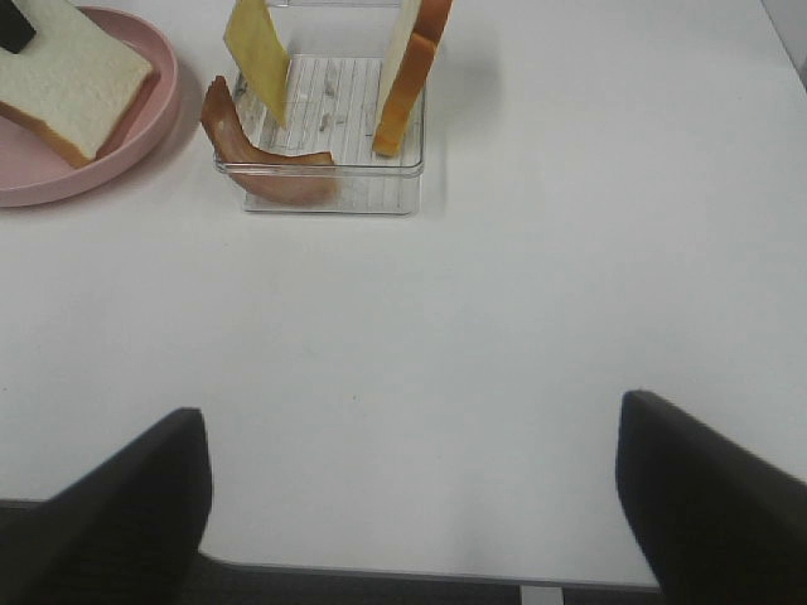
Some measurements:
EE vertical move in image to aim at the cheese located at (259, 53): up
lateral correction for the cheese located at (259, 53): left
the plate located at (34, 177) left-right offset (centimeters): 25 left
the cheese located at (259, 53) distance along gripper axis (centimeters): 39
